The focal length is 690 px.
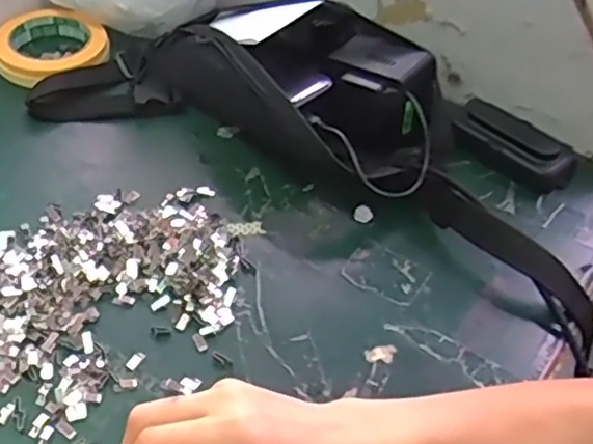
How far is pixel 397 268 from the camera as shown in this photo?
514 millimetres

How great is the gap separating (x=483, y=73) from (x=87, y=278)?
0.385 metres

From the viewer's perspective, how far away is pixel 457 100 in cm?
66.2

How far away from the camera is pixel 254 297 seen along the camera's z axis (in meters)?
0.483

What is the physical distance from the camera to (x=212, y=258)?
1.630ft

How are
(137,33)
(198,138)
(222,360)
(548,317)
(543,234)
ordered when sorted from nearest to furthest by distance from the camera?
(222,360)
(548,317)
(543,234)
(198,138)
(137,33)

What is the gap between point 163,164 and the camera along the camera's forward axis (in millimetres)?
581

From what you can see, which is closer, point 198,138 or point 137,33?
point 198,138

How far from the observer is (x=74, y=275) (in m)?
0.473

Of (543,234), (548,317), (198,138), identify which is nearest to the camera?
(548,317)

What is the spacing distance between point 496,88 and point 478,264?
18.5 cm

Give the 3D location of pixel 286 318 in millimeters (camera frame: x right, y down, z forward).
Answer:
(-8, 67, 474)

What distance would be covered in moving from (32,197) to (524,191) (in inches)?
15.67

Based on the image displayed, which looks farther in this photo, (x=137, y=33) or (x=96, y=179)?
(x=137, y=33)

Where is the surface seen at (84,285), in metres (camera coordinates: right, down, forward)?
(-0.148, 0.045, 0.470)

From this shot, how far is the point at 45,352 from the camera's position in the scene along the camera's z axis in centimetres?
43.1

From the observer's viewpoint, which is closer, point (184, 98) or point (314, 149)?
point (314, 149)

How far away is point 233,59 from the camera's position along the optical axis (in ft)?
1.823

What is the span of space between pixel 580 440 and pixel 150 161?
37.7cm

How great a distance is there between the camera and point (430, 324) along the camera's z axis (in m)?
0.481

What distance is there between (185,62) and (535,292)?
1.110ft

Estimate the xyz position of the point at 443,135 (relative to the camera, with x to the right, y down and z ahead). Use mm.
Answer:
(123, -72, 612)

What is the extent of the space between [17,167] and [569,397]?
440mm
